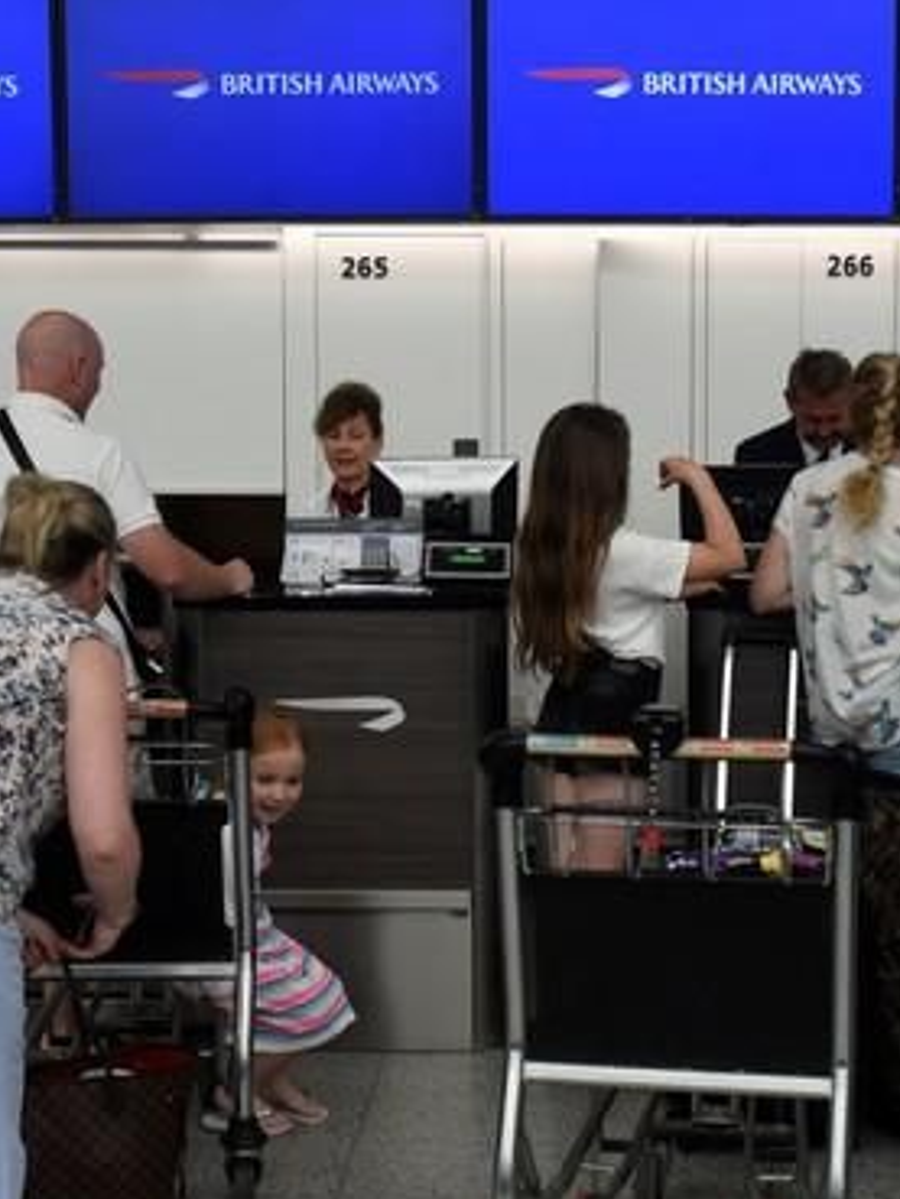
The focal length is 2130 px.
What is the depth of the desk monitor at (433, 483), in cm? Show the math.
Edge pixels: (376, 466), (520, 466)
Actual span ≈ 35.1 cm
Apparent span = 520 - 376 = 144 px
Distance = focal length × actual span / apparent span = 2130 × 35.1 / 144 = 519.2 cm
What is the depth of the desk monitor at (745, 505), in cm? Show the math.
Edge pixels: (682, 536), (802, 468)
Actual span ≈ 33.2 cm
Apparent span = √((802 - 682)² + (536 - 468)²) = 138 px
Distance = focal length × actual span / apparent span = 2130 × 33.2 / 138 = 512.4 cm
